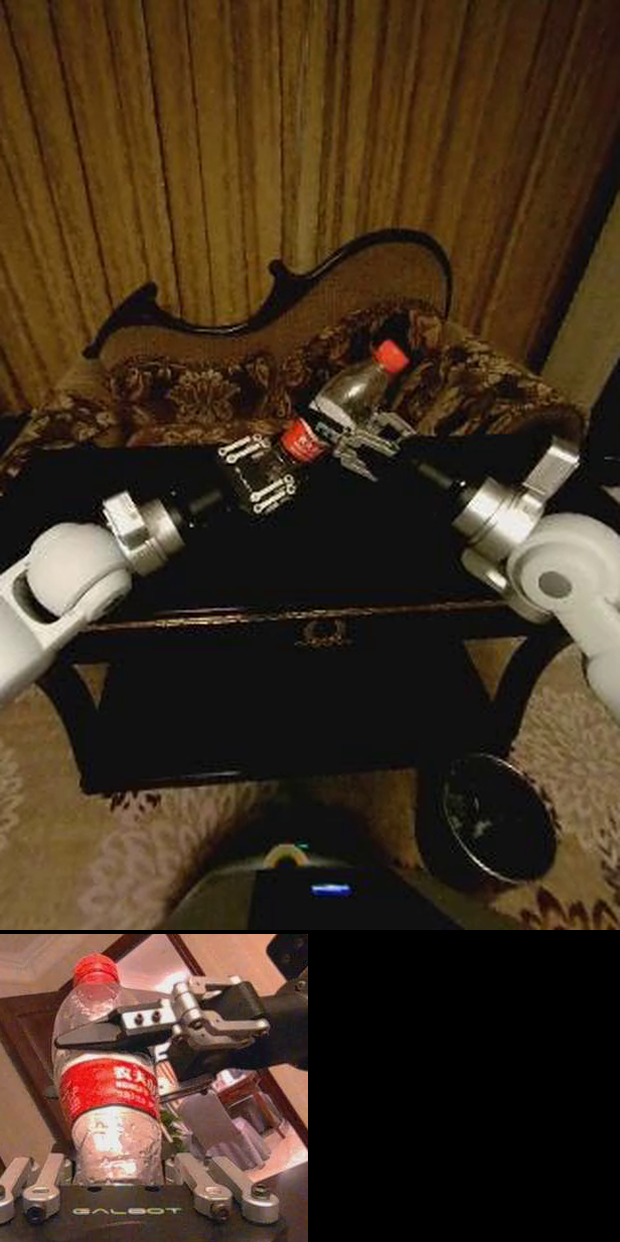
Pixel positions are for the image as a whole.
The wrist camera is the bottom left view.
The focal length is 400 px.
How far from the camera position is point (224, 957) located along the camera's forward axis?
7.425ft

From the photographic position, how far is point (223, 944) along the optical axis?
7.365 feet

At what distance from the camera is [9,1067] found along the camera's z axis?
2167mm

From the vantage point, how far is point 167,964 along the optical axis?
244.5cm

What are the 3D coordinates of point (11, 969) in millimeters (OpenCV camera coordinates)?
(-995, -831, 2625)

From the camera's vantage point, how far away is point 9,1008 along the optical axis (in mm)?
2153

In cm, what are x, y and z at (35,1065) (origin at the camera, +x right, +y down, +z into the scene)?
(-65.2, -12.4, 212.2)

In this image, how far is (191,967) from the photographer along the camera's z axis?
2.36m

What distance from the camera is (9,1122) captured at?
2.24 m

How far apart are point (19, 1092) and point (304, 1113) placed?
1.51 metres

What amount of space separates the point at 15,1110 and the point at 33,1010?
62.7cm

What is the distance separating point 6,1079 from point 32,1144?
403 mm

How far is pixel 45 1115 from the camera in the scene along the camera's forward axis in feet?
7.03

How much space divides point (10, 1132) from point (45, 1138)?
23.6 cm

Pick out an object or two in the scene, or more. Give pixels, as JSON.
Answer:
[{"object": "bottle", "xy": [108, 1105]}]
